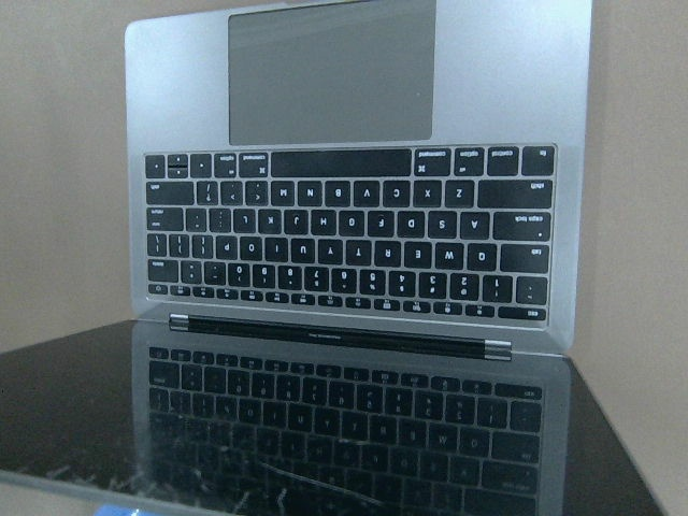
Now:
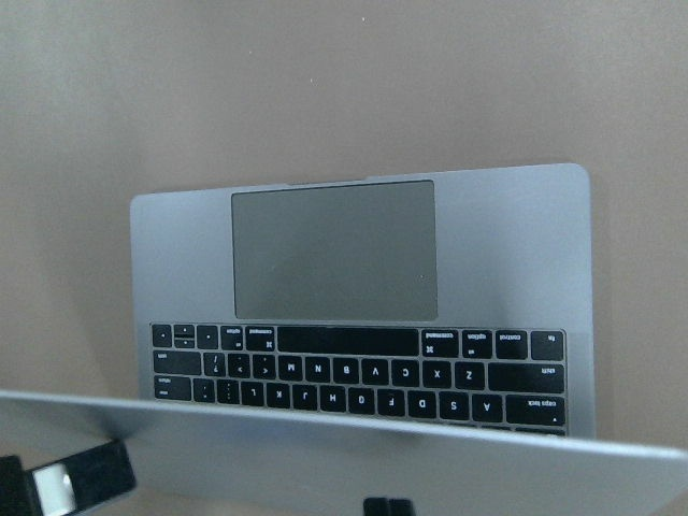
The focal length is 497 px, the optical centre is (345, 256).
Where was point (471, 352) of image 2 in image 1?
[462, 169]
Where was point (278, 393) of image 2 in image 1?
[270, 219]
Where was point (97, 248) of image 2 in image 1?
[91, 82]
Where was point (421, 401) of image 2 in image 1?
[411, 221]
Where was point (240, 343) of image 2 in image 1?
[233, 170]
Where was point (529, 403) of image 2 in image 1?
[516, 219]
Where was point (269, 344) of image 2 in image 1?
[262, 170]
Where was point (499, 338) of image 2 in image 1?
[491, 154]
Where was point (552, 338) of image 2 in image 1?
[543, 152]
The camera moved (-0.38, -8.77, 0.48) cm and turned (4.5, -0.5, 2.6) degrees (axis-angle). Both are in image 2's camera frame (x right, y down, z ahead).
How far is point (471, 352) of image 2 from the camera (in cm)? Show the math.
Same point in image 1: (462, 169)
Lens distortion: small
Corrected for the turn = (462, 169) rotated by (-4.5, 0.5, -2.6) degrees = (462, 203)
Parallax in y = 203 − 352 = -149 px
Pixels from centre = 203 − 256 = -53 px
Depth = (focal length × move down − pixels from centre × move ahead) / parallax = (497 × (-8.77) − (-53) × 0.48) / (-149) = (-4358.69 − (-25.44)) / (-149) = -4333.25 / (-149) = 29.1 cm
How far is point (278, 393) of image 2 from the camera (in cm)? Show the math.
Same point in image 1: (270, 219)
Lens distortion: small
Corrected for the turn = (270, 219) rotated by (-4.5, 0.5, -2.6) degrees = (274, 261)
Parallax in y = 261 − 393 = -132 px
Pixels from centre = 261 − 256 = 5 px
Depth = (focal length × move down − pixels from centre × move ahead) / parallax = (497 × (-8.77) − 5 × 0.48) / (-132) = (-4358.69 − 2.4) / (-132) = -4361.09 / (-132) = 33.0 cm
